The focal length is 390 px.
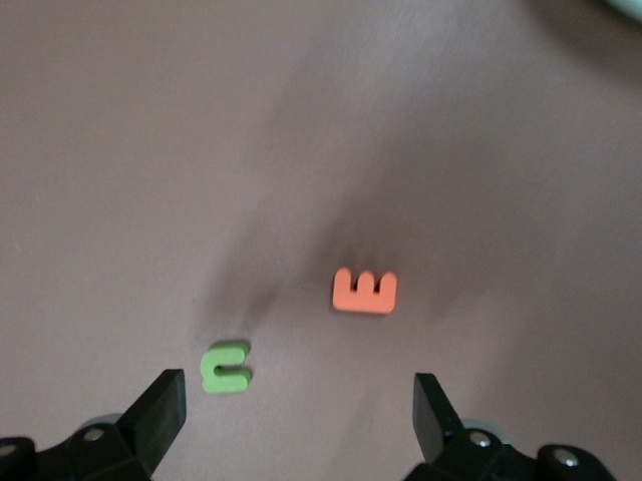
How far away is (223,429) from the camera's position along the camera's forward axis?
21.1 cm

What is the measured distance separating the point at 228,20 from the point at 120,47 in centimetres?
5.8

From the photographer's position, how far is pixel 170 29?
201 mm

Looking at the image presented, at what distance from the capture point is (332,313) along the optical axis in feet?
0.68

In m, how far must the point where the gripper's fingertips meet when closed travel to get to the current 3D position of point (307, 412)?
0.05

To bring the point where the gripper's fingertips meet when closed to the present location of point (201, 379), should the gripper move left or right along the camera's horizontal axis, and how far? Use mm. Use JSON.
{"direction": "left", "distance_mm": 56}

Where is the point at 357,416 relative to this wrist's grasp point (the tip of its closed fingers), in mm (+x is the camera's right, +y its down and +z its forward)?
(28, 31, 45)

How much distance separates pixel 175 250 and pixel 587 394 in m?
0.23

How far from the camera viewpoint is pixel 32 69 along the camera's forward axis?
203 millimetres

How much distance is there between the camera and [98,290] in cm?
20.8

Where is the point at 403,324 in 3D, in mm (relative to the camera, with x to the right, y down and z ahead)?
(42, 42, 207)

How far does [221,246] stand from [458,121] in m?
0.14

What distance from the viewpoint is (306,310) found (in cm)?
20.7

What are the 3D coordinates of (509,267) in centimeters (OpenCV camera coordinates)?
(9.8, 1.2, 20.5)

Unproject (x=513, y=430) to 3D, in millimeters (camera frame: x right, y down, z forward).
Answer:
(102, 101, 208)

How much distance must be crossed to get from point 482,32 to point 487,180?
0.08m

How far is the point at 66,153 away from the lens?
205 millimetres

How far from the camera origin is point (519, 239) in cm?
20.4

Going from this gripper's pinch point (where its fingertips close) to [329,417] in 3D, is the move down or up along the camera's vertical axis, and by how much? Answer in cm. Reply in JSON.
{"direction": "down", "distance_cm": 3.1}

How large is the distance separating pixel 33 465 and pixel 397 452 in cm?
16.9

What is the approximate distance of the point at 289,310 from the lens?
20.7cm

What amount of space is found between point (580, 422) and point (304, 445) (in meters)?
0.15
